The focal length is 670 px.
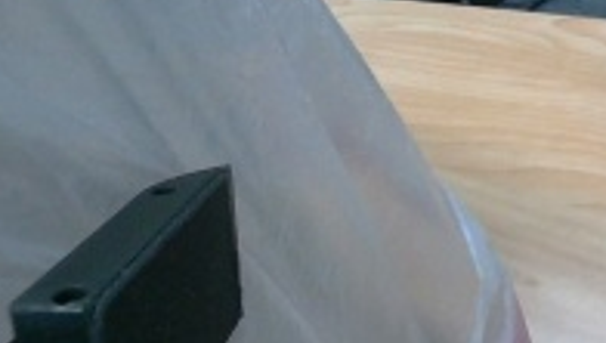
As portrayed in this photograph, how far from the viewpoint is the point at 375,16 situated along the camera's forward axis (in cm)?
53.4

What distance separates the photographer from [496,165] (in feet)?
1.171

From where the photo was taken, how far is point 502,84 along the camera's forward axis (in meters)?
0.402

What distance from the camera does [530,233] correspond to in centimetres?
31.3

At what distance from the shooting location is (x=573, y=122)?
0.350 meters

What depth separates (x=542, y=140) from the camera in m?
0.352

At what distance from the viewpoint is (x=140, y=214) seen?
88mm

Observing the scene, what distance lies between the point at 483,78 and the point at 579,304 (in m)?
0.182

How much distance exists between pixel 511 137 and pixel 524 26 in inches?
4.31

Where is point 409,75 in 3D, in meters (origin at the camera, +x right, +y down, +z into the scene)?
(0.074, -0.066, 0.455)

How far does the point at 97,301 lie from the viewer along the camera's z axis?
0.068 metres

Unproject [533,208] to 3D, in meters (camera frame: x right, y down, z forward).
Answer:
(0.115, 0.019, 0.322)

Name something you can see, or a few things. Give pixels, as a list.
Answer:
- liner (85, 84)
